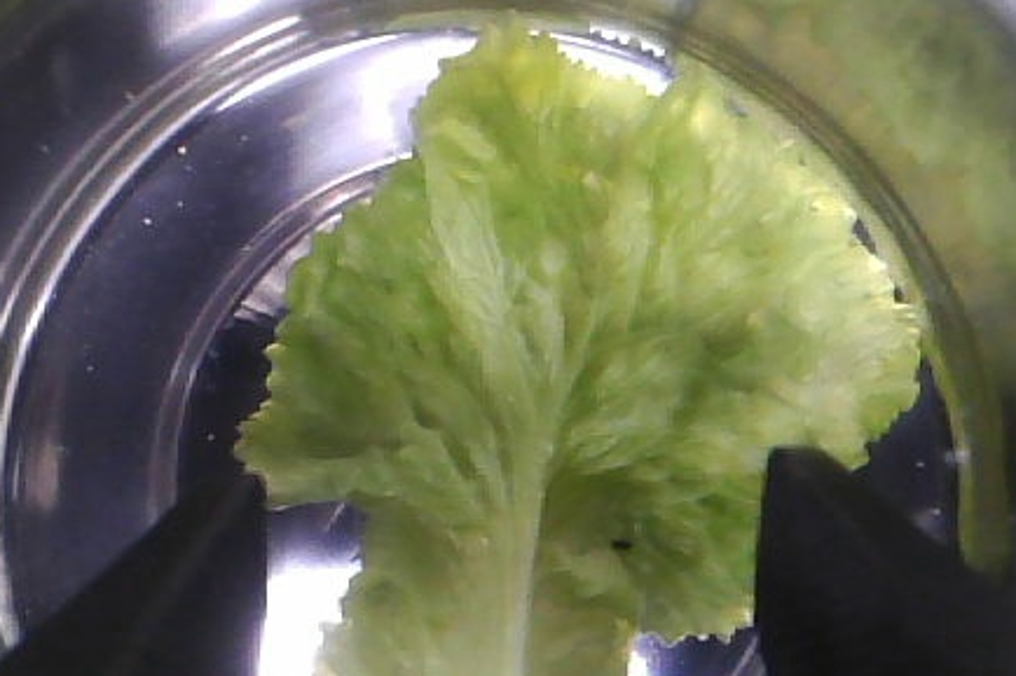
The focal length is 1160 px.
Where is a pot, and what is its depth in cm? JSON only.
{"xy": [22, 85], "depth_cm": 17.6}
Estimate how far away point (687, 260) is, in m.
0.22
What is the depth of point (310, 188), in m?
0.23
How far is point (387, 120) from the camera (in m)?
0.23
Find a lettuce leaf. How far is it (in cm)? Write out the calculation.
Pixel: (581, 321)
Opposite edges: (288, 298), (739, 625)
Size in pixels = √((739 − 288)² + (625 − 298)²) = 557 px
True size ≈ 10.7 cm
Depth = focal length × true size ÷ size in pixels = 1160 × 10.7 ÷ 557 = 22.3 cm
